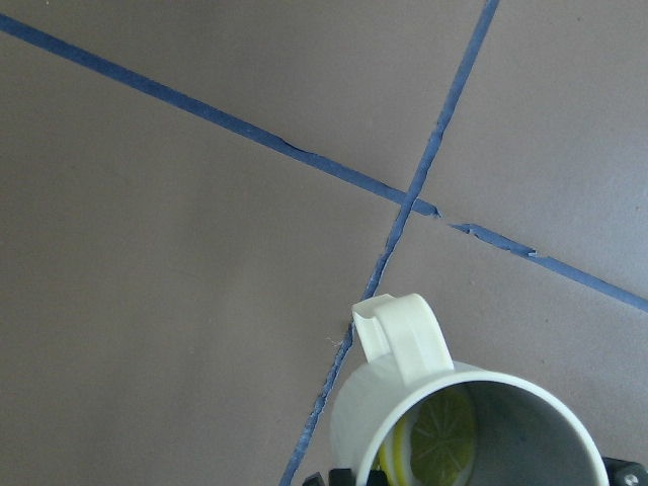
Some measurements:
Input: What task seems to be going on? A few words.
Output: handling a white mug
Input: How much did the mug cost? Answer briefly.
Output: can't tell from the photo
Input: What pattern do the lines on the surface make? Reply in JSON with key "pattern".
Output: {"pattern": "crossing blue lines"}
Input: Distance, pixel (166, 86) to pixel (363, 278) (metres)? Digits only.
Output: 0.202
